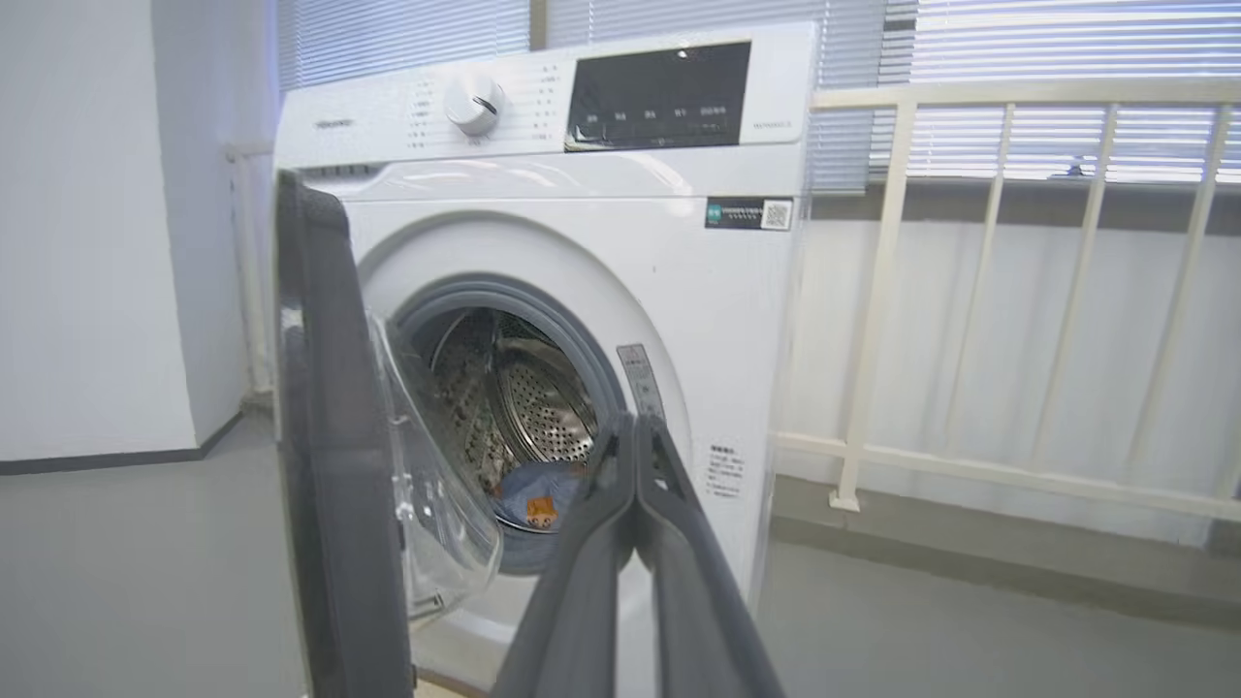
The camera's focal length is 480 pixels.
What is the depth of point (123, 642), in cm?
70.7
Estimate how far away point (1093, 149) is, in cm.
85.9
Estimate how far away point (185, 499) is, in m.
1.17
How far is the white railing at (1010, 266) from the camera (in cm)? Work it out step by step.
Actual span ≈ 80.3 cm
Endpoints: (1010, 82), (1010, 485)
Span in the image = 485 − 82 = 403 px
Distance from the camera = focal length × actual span ÷ span in the image = 480 × 80.3 ÷ 403 = 95.6 cm
